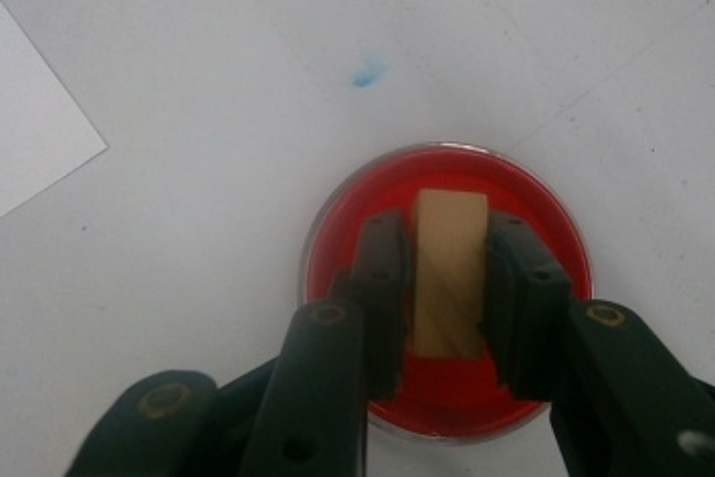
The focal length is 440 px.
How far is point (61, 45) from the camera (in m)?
0.132
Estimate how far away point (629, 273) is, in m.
0.137
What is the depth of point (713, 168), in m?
0.147
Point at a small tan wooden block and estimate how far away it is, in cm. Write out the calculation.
Position in the image: (451, 213)
Opposite edges: (451, 193), (451, 356)
Span in the image = 356 - 193 = 163 px
Physical span ≈ 3.4 cm
Distance from the camera = focal length * physical span / span in the image = 440 * 3.4 / 163 = 9.2 cm
